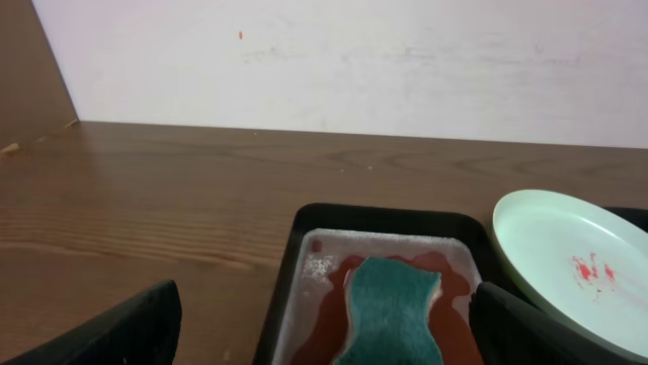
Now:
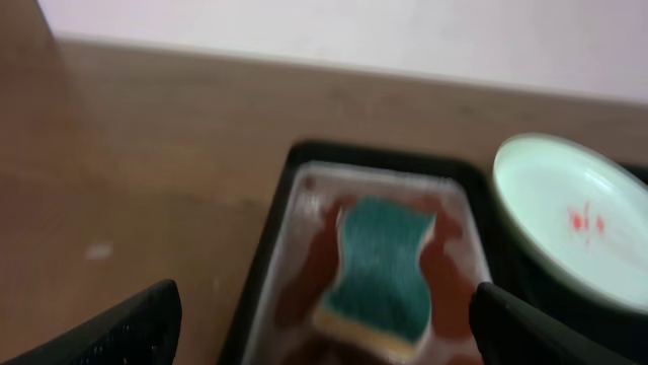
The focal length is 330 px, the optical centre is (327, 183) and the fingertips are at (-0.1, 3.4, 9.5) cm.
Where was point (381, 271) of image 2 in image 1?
[390, 332]
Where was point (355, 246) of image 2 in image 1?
[363, 307]
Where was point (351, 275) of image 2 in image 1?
[361, 337]
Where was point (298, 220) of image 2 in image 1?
[306, 284]
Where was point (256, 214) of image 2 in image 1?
[266, 279]
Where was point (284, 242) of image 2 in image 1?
[293, 308]
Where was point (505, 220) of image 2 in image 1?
[510, 273]
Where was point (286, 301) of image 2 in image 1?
out of view
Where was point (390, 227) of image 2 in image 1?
[396, 286]
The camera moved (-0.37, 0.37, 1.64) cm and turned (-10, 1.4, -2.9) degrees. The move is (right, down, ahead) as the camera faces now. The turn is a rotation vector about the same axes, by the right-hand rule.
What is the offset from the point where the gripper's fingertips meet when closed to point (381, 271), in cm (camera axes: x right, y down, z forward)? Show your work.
Match in image 1: (390, 332)
Lens distortion: small
Corrected for the turn = (390, 332) rotated by (10, -1.4, 2.9) degrees = (372, 269)
Shift in x = 372 - 381 = -9 px, too small to triangulate
Estimated depth ≈ 23.7 cm
Right of the camera = (x - centre x) × depth / focal length = (381 - 327) × 23.7 / 330 = 3.9 cm
Down from the camera = (y - centre y) × depth / focal length = (271 - 183) × 23.7 / 330 = 6.3 cm
From the fingertips = (right, down, depth) - fingertips = (3.9, 6.3, 23.7) - (-0.1, 3.4, 9.5) = (4.0, 2.9, 14.2) cm
Between the fingers? no
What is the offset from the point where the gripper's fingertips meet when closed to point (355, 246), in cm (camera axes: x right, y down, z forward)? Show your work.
Match in image 1: (363, 307)
Lens distortion: small
Corrected for the turn = (363, 307) rotated by (10, -1.4, 2.9) degrees = (349, 246)
Shift in x = 349 - 355 = -6 px, too small to triangulate
Estimated depth ≈ 25.2 cm
Right of the camera = (x - centre x) × depth / focal length = (355 - 327) × 25.2 / 330 = 2.1 cm
Down from the camera = (y - centre y) × depth / focal length = (246 - 183) × 25.2 / 330 = 4.8 cm
From the fingertips = (right, down, depth) - fingertips = (2.1, 4.8, 25.2) - (-0.1, 3.4, 9.5) = (2.2, 1.4, 15.7) cm
Between the fingers? no
